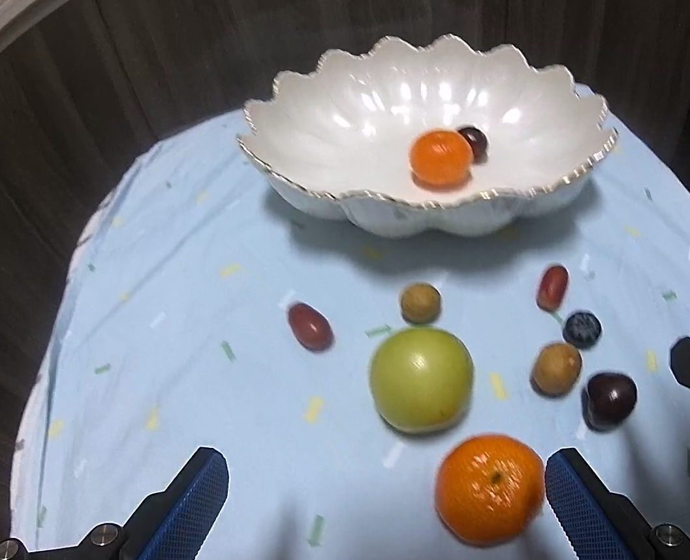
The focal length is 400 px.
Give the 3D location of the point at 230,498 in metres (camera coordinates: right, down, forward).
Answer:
(-0.061, 0.107, 0.174)

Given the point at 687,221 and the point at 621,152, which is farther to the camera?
the point at 621,152

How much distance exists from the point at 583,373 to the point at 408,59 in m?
0.348

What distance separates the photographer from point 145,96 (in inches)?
22.04

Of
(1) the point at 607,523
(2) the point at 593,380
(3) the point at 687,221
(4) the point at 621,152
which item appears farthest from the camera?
(4) the point at 621,152

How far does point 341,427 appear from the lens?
0.191m

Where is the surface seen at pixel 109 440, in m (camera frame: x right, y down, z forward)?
(-0.151, 0.093, 0.205)

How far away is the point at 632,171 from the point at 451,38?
226mm

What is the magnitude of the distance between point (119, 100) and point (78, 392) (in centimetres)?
53.8

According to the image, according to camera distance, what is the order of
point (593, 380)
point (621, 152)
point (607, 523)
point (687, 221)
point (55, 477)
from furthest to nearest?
point (621, 152) → point (687, 221) → point (55, 477) → point (593, 380) → point (607, 523)

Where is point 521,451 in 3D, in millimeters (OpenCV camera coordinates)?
(71, 68, 139)

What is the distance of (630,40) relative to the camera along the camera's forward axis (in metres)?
0.484

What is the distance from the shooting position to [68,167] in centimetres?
62.3

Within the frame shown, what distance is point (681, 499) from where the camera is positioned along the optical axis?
12.3 centimetres

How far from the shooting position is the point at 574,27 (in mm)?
492

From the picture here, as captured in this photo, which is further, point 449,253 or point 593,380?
point 449,253

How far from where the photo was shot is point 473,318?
222 mm

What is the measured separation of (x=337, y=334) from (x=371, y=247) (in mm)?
72

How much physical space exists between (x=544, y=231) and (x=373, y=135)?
185 mm

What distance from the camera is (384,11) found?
501 mm

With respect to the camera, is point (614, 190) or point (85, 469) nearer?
point (85, 469)

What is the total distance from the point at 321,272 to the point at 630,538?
0.756 feet

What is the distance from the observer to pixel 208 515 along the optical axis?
8.7 cm
